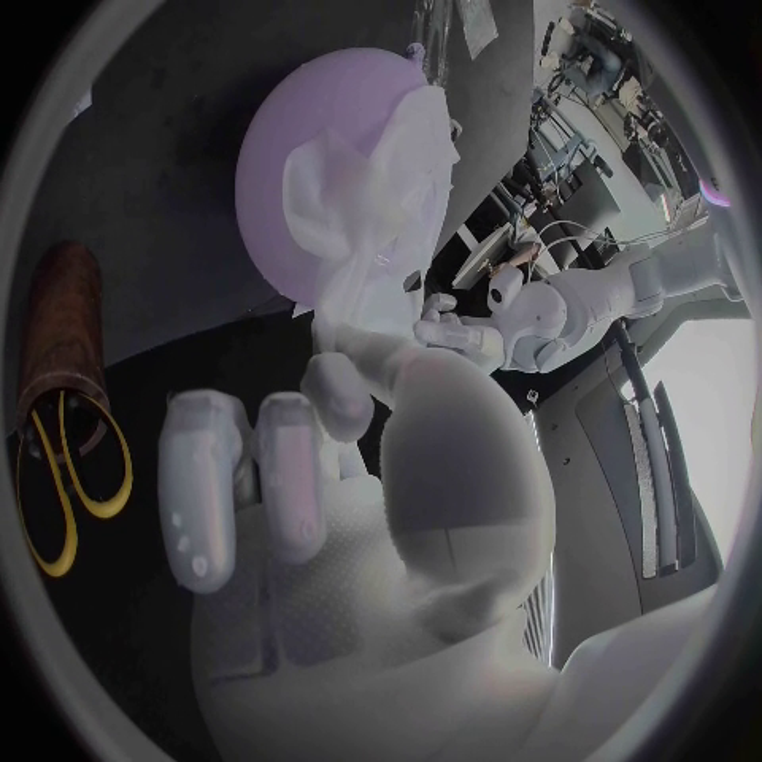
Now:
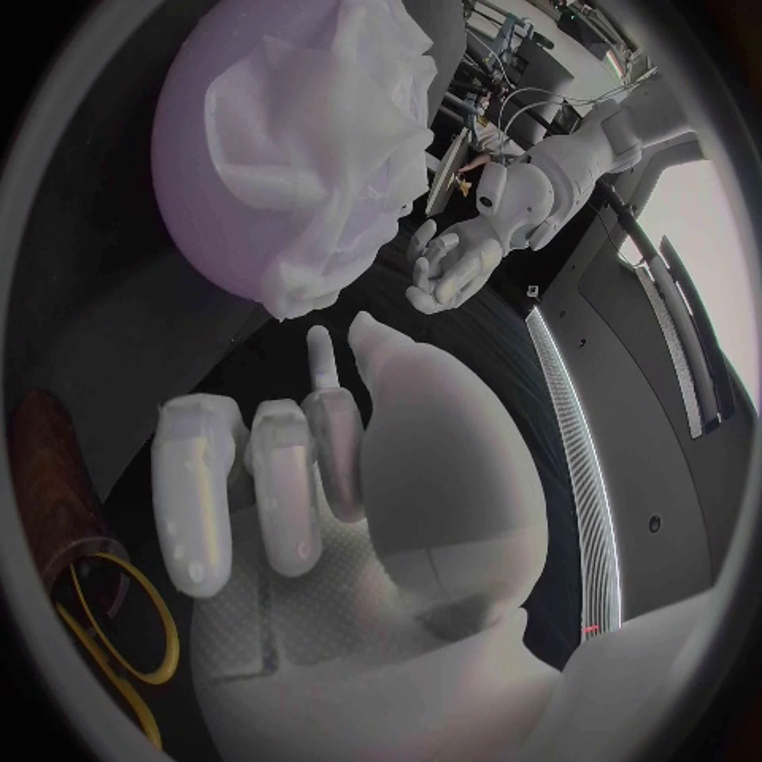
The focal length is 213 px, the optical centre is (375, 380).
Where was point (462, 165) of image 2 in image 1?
[498, 257]
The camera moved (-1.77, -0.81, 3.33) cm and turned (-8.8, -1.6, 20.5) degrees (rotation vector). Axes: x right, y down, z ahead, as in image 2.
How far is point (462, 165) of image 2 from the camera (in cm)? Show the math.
Same point in image 1: (498, 257)
Lens distortion: too large to triangulate
Depth ≈ 139.4 cm
